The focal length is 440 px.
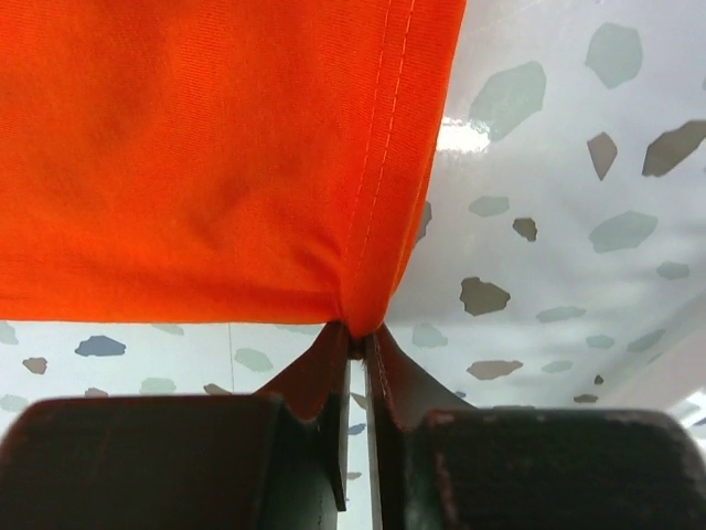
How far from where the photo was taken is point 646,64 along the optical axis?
0.104 meters

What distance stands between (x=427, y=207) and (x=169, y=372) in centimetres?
12.0

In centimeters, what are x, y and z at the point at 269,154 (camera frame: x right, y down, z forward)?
(-2.4, -3.1, 11.5)

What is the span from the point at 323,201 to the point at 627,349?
13.0 cm

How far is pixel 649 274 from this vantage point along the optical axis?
14.3 centimetres

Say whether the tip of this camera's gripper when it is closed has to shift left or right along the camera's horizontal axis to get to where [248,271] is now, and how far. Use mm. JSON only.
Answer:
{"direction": "left", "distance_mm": 34}

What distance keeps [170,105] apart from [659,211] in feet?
0.460

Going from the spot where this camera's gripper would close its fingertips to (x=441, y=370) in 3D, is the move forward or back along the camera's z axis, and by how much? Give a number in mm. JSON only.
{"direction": "forward", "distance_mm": 22}

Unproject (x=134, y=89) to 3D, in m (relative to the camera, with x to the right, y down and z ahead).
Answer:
(-0.056, -0.045, 0.105)

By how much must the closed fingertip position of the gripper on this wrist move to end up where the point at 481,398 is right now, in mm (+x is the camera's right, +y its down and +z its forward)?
(52, 35, 32)

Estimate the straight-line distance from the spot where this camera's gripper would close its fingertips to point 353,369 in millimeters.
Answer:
28

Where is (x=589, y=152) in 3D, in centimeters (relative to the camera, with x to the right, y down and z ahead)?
(6.2, -3.2, 11.7)

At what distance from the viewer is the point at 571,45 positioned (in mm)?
101

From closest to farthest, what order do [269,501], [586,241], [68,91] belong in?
[269,501], [68,91], [586,241]

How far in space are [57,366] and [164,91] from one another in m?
0.124

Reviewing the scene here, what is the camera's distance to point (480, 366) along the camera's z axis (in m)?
0.170

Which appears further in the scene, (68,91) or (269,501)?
(68,91)

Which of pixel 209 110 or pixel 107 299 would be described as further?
pixel 107 299

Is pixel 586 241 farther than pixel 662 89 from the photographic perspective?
Yes

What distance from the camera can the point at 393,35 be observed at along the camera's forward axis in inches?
3.85

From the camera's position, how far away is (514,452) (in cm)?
3.1

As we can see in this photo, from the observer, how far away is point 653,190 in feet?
0.408

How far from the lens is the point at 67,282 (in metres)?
0.136

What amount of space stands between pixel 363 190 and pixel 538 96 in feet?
0.165

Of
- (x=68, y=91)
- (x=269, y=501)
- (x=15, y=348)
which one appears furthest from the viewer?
(x=15, y=348)

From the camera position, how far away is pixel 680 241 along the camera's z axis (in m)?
0.135

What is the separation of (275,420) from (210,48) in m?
0.094
